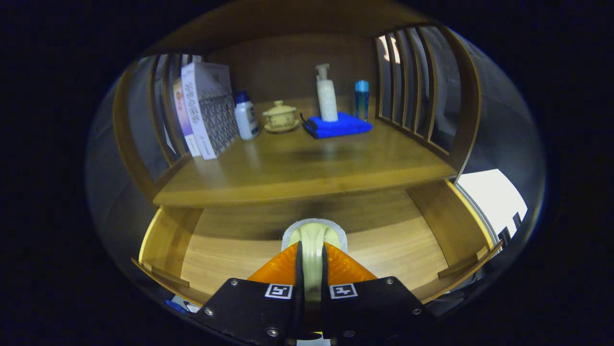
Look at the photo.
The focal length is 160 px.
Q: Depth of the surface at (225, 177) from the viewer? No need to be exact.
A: 22 cm
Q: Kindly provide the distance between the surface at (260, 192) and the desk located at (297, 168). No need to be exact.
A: 7 cm
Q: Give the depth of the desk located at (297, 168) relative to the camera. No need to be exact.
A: 22 cm
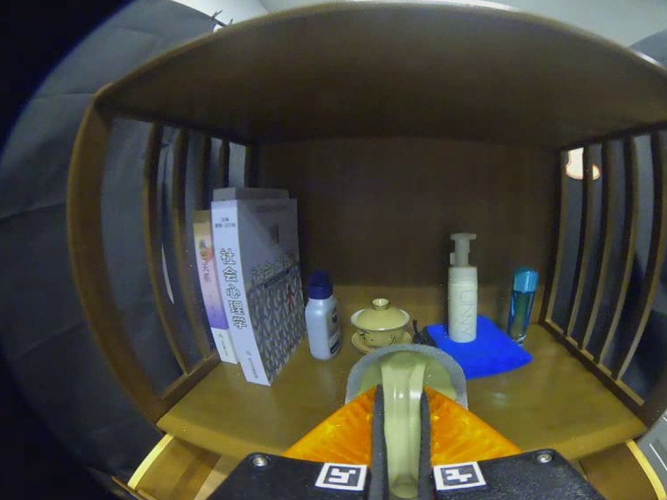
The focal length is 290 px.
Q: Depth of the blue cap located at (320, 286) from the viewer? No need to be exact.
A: 37 cm
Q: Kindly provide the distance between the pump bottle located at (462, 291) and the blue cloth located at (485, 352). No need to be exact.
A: 10 cm
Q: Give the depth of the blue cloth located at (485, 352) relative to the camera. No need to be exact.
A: 32 cm
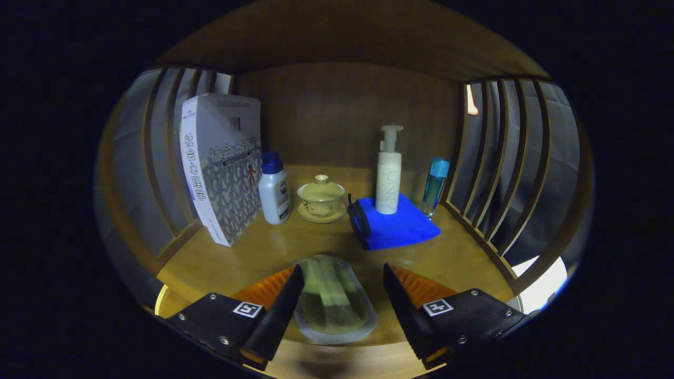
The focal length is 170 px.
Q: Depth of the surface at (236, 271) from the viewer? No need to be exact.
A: 17 cm
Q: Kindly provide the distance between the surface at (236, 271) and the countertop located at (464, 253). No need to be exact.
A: 33 cm
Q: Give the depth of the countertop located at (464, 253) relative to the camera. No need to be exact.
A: 21 cm
